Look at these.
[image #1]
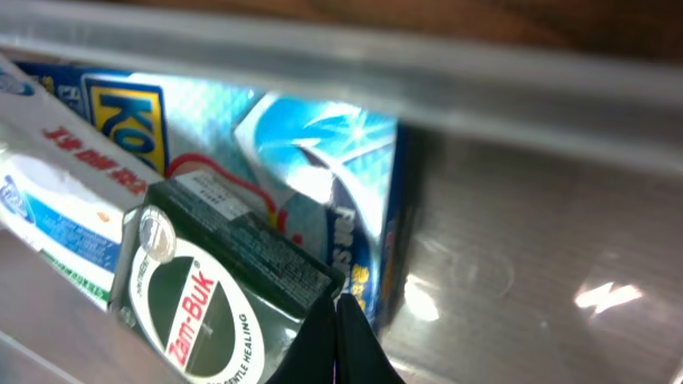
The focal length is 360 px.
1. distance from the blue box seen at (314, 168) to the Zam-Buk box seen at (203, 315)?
Approximately 5.6 centimetres.
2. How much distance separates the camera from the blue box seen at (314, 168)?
Approximately 11.2 centimetres.
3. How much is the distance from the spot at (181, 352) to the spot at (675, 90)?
Approximately 16.2 centimetres.
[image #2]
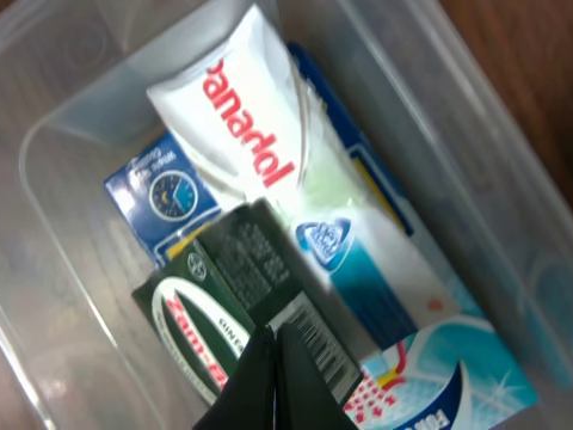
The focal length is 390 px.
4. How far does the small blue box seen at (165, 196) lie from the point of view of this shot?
Approximately 13.4 centimetres.
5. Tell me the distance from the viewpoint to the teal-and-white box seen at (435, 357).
Approximately 12.9 centimetres.
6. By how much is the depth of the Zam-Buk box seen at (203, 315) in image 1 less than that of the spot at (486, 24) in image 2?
6.3 centimetres.
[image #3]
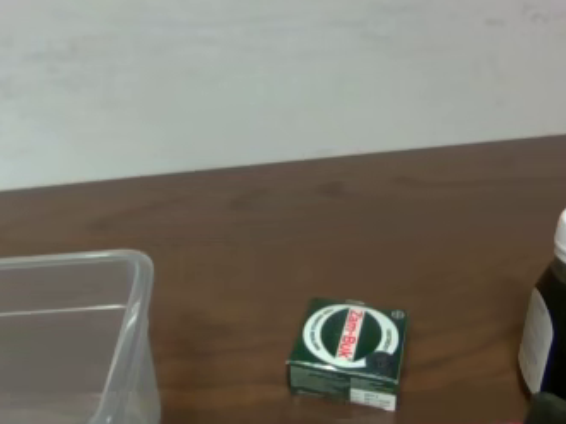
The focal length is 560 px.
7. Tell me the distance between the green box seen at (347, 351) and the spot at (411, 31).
Approximately 36.8 centimetres.
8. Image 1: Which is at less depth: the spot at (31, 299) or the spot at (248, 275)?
The spot at (248, 275).
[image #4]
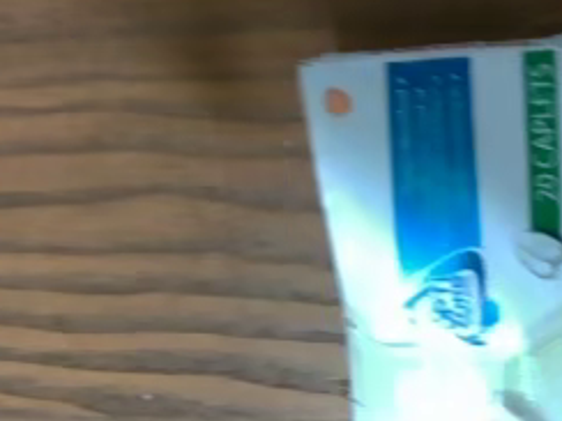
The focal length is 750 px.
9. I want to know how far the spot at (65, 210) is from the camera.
Approximately 18.6 centimetres.
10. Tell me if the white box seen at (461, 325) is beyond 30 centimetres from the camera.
No.
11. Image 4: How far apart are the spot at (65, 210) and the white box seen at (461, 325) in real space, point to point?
Approximately 10.1 centimetres.
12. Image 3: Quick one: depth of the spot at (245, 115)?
Approximately 58.6 centimetres.
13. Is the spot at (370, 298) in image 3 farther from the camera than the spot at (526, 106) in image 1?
Yes.
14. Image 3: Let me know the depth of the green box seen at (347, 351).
Approximately 31.8 centimetres.
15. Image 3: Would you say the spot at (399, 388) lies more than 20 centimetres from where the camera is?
Yes.
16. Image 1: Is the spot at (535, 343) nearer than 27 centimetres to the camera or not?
Yes.
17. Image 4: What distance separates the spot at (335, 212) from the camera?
Approximately 13.1 centimetres.
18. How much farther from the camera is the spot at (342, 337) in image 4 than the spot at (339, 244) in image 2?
5.0 centimetres.
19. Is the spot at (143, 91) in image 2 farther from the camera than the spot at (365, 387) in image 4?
Yes.
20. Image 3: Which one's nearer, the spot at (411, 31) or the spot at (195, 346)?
The spot at (195, 346).
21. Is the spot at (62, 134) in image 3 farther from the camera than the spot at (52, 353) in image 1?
Yes.
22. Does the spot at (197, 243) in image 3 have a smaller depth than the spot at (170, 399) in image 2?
No.
